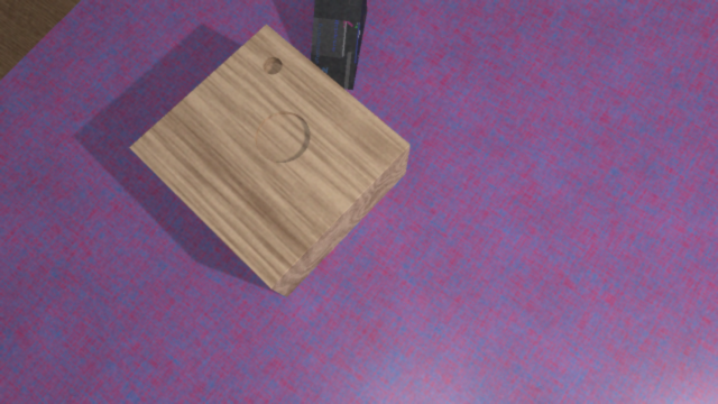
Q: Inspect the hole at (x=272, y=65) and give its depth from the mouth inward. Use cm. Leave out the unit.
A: 0.9
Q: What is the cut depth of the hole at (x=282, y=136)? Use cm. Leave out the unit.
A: 0.5
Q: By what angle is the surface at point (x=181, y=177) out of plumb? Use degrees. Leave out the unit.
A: 90
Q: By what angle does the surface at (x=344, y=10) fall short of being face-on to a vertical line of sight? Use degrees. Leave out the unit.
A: 36
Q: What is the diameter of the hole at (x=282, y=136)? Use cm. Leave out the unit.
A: 4.4
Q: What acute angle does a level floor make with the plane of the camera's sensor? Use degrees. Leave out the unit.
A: 16
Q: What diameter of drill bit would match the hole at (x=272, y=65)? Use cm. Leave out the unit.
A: 1.6
